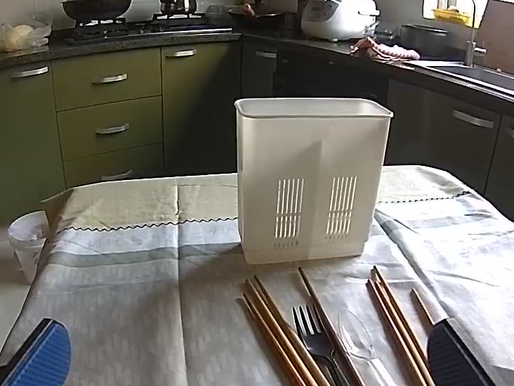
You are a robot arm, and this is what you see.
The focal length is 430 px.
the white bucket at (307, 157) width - 138 millimeters
